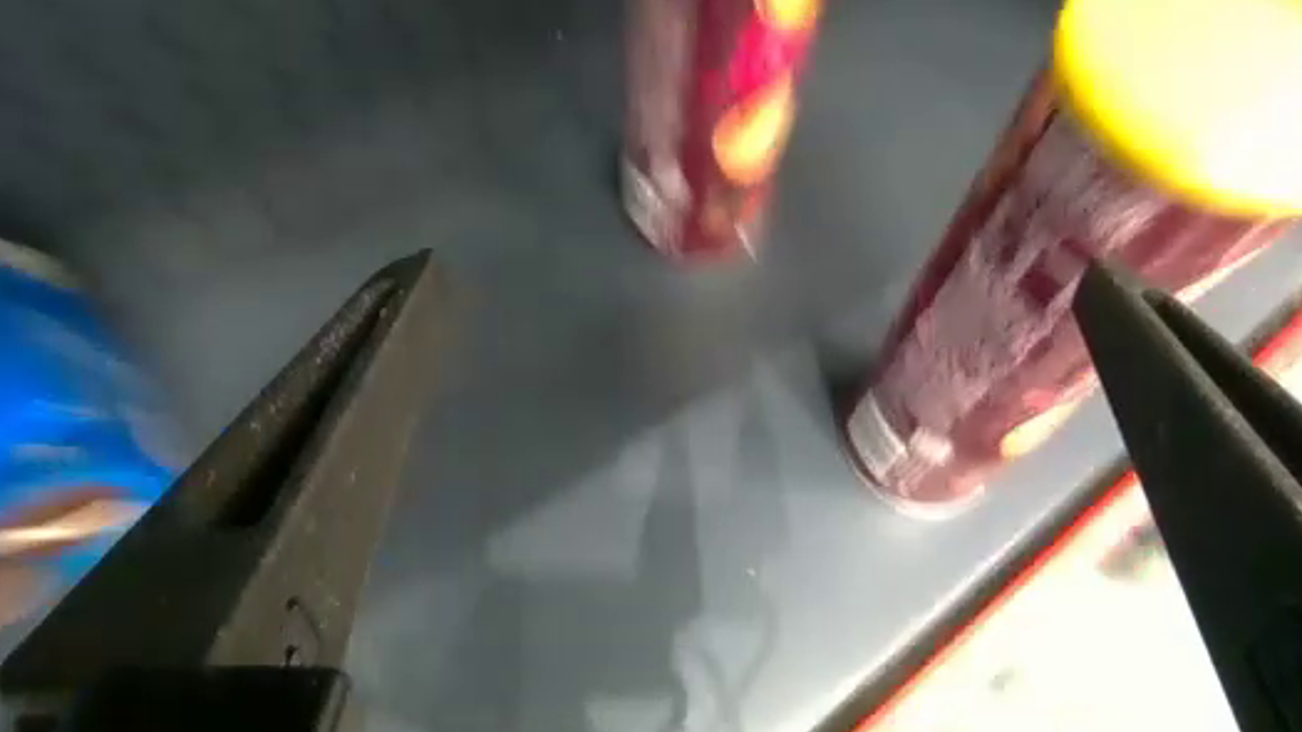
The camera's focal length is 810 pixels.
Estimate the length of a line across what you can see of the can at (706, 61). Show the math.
True size: about 6.5 cm
Endpoints: (629, 56), (802, 68)
Apparent size = sqrt((802 - 629)^2 + (68 - 56)^2) = 173 px
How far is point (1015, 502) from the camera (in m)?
0.34
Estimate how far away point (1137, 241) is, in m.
0.17
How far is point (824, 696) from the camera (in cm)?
29.3
